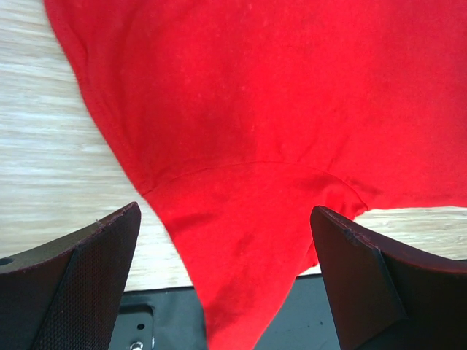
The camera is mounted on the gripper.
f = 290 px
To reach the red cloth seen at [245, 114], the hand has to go right.
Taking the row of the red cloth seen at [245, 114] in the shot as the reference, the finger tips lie below it.
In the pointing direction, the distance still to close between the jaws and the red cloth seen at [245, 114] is 9 centimetres.
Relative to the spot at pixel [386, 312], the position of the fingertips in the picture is higher.
